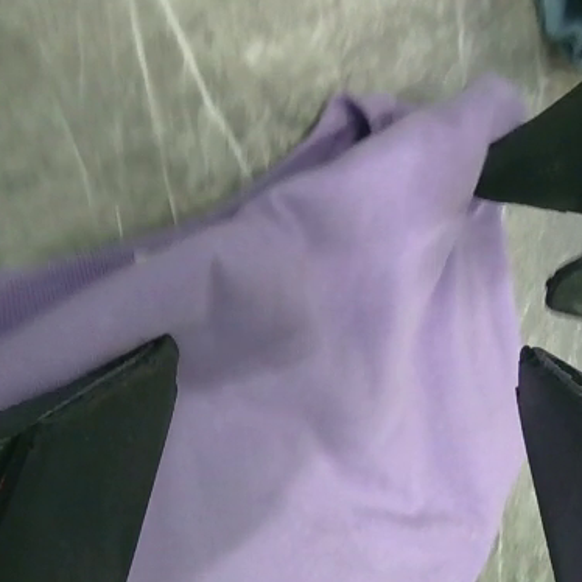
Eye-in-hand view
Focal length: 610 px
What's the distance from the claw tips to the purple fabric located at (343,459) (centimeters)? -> 8.0
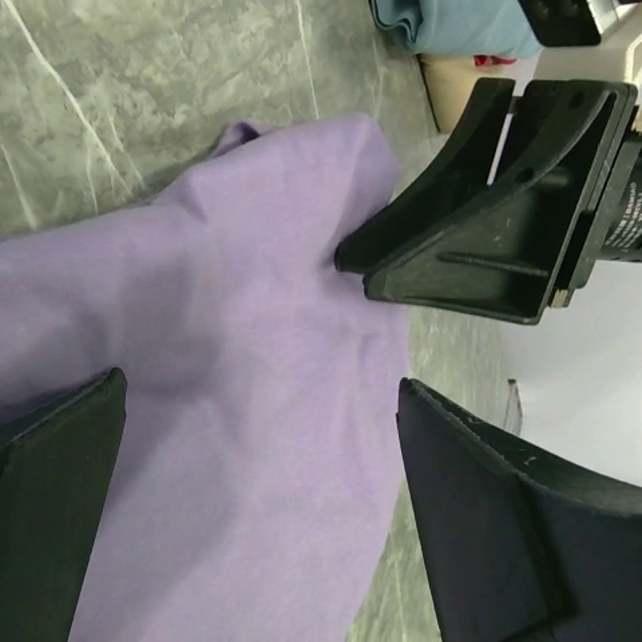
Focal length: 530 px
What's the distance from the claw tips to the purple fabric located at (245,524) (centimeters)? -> 7.1
